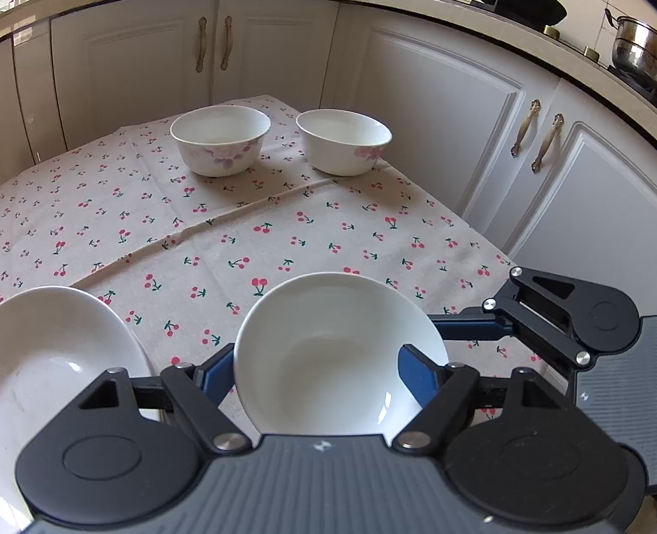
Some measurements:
### Less than 0.07 m between the lens and the point at (326, 341)? (yes/no)
No

### Less than 0.3 m between the lens and the point at (272, 407)? (yes/no)
Yes

### Less than 0.2 m between the lens and the point at (360, 313)? (yes/no)
Yes

### Less than 0.3 m between the lens and the point at (91, 366)? (yes/no)
Yes

